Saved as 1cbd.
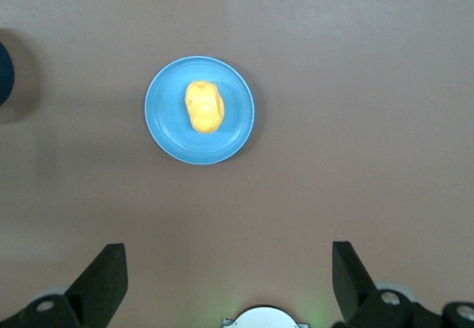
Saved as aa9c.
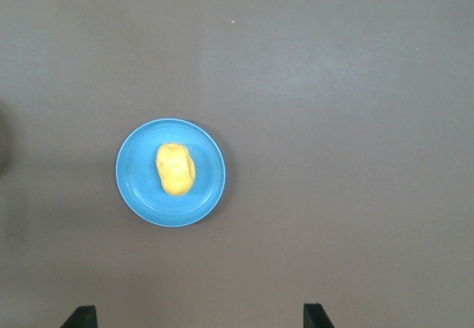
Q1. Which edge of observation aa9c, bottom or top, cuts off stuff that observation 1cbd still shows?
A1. Bottom.

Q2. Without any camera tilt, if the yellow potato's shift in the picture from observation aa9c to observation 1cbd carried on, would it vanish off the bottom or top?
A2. Top.

